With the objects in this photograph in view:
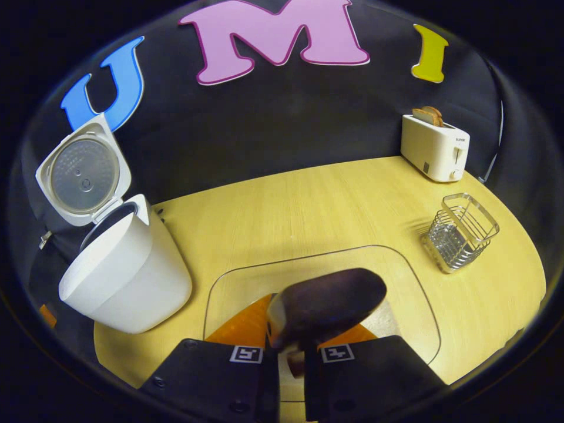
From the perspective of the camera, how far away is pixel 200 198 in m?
0.526

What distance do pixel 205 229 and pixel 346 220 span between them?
0.319 metres

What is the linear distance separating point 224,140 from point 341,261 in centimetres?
38.3

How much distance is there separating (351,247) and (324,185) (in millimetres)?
212

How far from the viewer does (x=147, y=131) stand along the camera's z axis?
12.28 inches

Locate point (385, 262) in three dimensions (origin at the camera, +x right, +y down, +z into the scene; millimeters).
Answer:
(169, 94, 267)

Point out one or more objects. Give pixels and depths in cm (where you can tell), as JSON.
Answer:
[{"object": "clear rice tray", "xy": [412, 276]}, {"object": "wooden table", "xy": [306, 205], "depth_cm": 42.3}, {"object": "dark wooden spoon", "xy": [326, 302]}, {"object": "white toaster", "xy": [435, 147], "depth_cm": 32.1}, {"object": "wire chopstick holder", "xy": [459, 232]}]

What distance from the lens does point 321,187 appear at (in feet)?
1.514

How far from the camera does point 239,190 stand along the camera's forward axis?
526mm

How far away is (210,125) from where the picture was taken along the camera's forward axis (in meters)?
0.357

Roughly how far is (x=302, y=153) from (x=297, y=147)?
26mm

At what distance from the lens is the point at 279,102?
1.126 feet

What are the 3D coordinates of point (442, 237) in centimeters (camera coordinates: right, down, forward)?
(24.5, 4.3, 20.9)

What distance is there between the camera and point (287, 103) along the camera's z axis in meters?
0.349

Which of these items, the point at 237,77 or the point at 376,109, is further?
the point at 376,109

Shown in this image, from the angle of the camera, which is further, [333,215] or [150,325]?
[333,215]

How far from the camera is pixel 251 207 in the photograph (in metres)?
0.459

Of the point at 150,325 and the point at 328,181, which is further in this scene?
the point at 328,181
